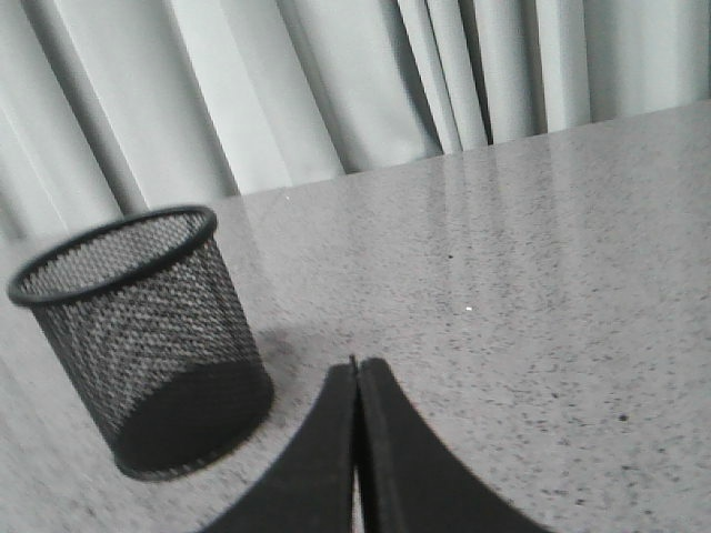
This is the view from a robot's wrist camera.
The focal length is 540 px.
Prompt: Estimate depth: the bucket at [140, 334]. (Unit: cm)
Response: 21.9cm

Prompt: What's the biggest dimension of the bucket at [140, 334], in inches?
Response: 5.0in

